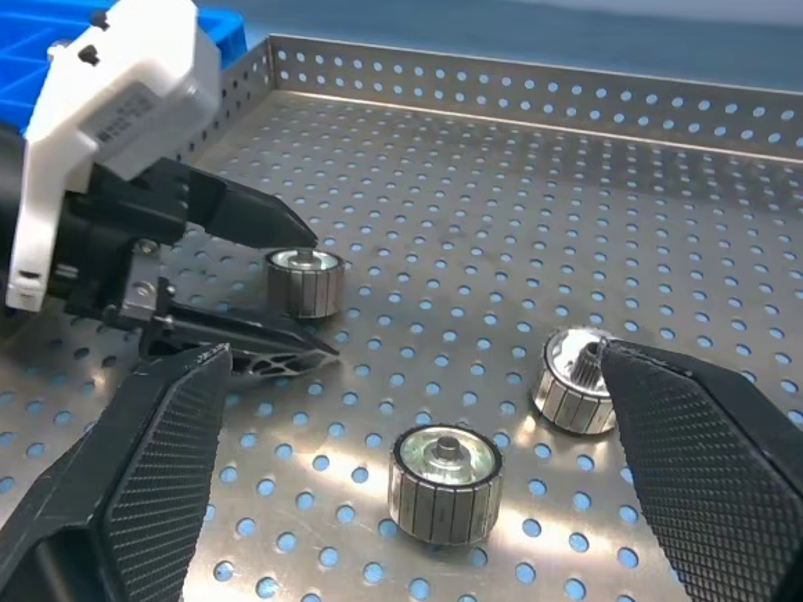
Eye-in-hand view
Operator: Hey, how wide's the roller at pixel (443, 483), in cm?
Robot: roughly 3.7 centimetres
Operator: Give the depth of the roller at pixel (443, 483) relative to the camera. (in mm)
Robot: Looks like 175 millimetres.
